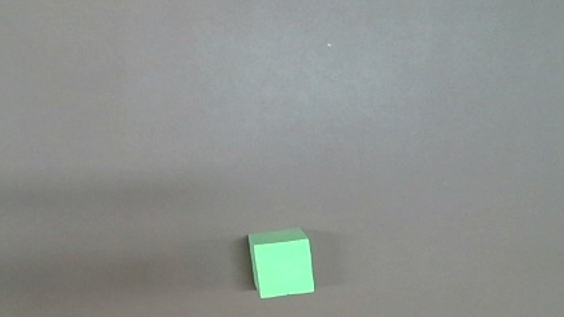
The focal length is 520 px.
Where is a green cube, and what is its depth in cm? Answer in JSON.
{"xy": [281, 257], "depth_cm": 54.9}
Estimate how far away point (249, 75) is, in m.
0.574
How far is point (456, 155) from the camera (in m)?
0.587
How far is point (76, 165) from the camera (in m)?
0.590
